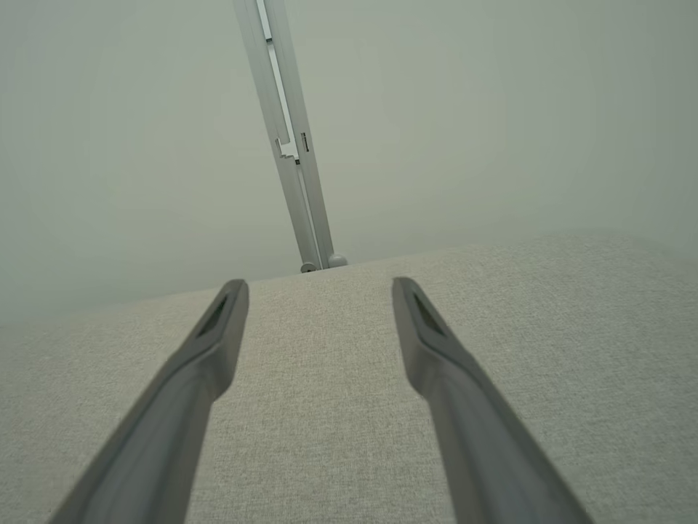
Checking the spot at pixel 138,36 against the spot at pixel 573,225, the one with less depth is the spot at pixel 138,36.
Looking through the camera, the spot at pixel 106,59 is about 0.586 m away.
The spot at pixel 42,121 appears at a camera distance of 0.623 m.
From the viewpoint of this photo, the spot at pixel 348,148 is 0.686 m away.
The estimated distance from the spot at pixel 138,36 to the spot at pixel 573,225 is 0.895 m.
